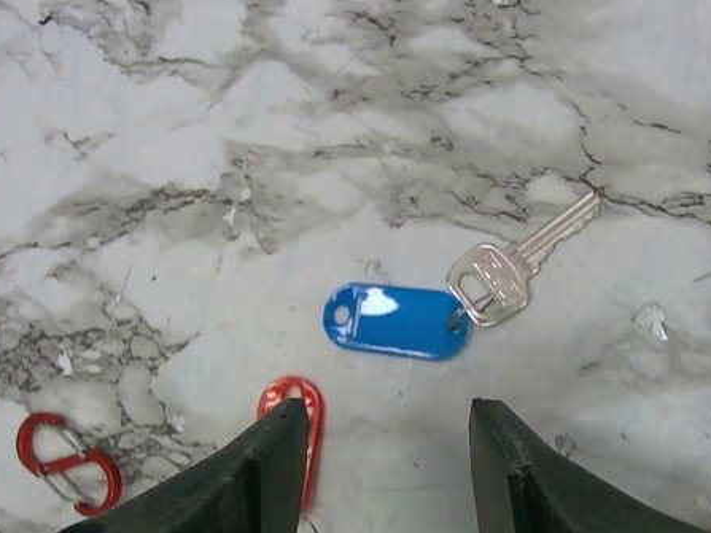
To swap the silver key located at (503, 271) and the red clip located at (40, 466), which way should someone at the camera slide the red clip located at (40, 466), left or right?
Right.
Which way, right or left in the image, would the red clip located at (40, 466) be shoved if the blue tag located at (401, 322) were pushed straight into it?
Left.
